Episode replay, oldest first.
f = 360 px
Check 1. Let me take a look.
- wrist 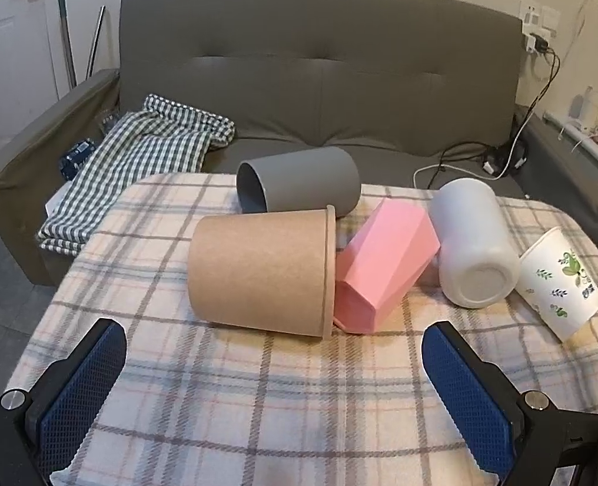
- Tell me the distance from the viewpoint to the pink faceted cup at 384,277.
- 237 mm
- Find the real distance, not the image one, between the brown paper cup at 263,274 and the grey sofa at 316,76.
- 801 mm
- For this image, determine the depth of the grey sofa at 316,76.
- 869 mm
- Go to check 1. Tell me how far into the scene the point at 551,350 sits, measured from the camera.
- 245 mm
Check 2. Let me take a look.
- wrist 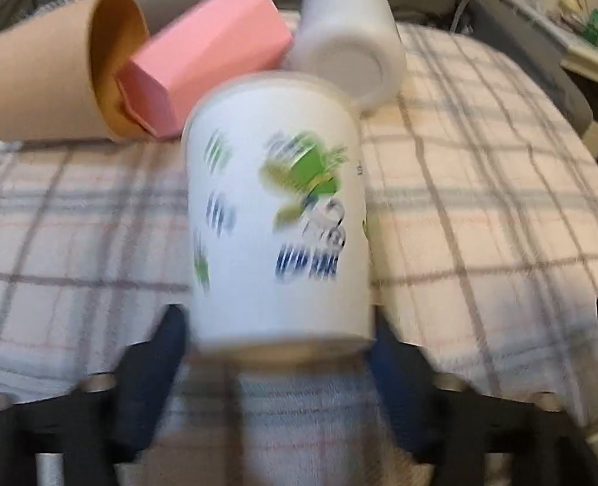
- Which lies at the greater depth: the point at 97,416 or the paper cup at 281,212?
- the paper cup at 281,212
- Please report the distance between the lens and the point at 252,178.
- 98 mm
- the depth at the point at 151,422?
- 73 mm
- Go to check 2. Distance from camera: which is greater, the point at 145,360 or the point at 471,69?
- the point at 471,69
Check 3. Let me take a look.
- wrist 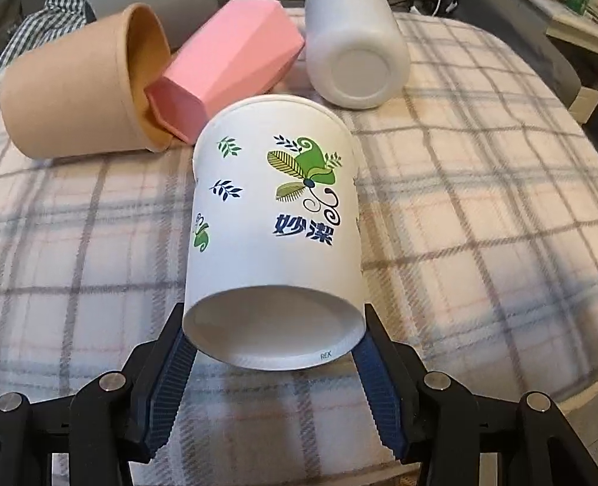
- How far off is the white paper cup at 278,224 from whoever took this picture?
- 93 mm
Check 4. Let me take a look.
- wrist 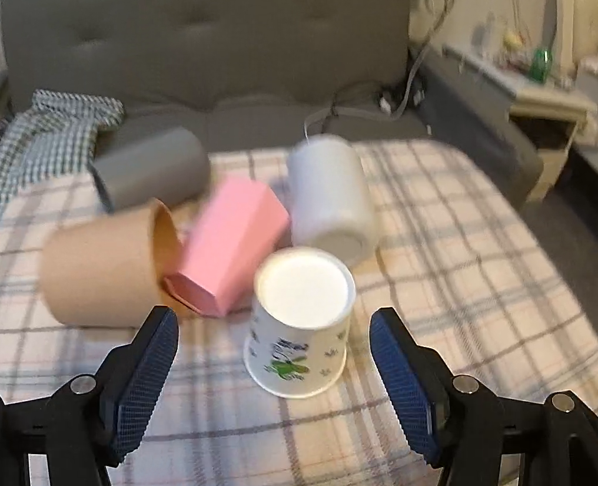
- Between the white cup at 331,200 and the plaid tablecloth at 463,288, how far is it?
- 147 mm
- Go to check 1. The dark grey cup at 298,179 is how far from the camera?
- 300 mm
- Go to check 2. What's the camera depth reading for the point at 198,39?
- 162 mm
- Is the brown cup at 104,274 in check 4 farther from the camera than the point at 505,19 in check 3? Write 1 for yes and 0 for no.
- 0
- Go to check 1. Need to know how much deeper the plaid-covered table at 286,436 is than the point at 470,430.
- 118 mm
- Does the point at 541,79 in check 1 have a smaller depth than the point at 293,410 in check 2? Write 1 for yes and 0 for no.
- 0
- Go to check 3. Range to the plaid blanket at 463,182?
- 209 mm
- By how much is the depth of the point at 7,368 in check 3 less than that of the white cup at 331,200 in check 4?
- 141 mm
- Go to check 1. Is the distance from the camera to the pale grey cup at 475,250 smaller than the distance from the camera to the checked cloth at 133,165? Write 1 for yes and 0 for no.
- 1
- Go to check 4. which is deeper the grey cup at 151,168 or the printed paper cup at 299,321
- the grey cup
